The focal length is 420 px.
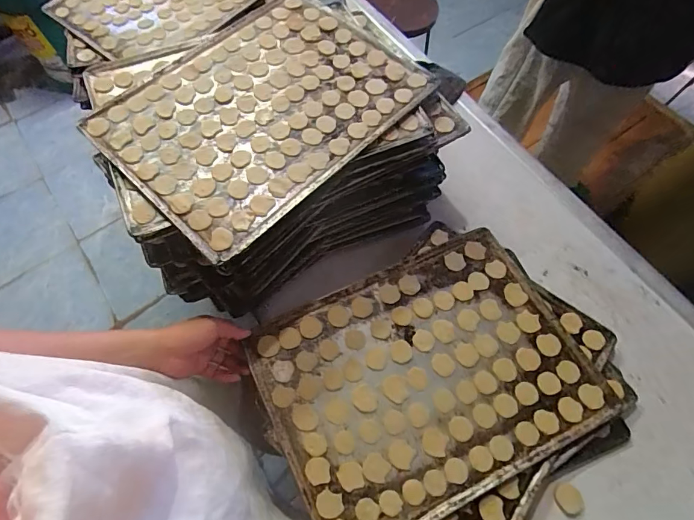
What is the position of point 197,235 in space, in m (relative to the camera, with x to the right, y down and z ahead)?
(-0.191, -0.032, 0.516)

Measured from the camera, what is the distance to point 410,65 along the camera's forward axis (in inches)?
27.05

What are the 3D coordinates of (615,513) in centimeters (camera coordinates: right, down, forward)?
(35.3, 33.8, 60.4)

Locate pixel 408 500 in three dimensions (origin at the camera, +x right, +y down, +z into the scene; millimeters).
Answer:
(75, 307, 554)

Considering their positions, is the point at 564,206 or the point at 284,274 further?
the point at 564,206

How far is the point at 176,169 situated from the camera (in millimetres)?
561

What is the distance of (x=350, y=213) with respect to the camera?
662 millimetres

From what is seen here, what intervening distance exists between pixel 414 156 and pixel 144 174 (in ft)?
1.278

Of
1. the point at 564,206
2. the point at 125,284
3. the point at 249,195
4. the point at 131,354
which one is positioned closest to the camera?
the point at 131,354

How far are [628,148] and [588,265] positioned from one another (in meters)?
1.263

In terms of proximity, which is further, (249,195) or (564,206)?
(564,206)

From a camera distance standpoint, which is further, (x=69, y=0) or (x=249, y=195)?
(x=69, y=0)

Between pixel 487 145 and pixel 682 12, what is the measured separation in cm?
50.0

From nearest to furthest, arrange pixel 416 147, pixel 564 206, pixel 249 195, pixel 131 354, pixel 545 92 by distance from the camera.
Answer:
pixel 131 354, pixel 249 195, pixel 416 147, pixel 564 206, pixel 545 92

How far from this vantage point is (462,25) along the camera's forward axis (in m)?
2.319

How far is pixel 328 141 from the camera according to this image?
60.1 cm

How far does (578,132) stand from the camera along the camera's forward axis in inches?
55.37

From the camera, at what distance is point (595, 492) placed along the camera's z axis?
0.613 m

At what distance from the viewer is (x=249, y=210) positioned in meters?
0.538

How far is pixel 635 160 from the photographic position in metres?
1.736

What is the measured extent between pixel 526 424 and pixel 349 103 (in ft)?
1.727

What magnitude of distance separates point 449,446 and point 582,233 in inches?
17.52

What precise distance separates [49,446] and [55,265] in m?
1.764
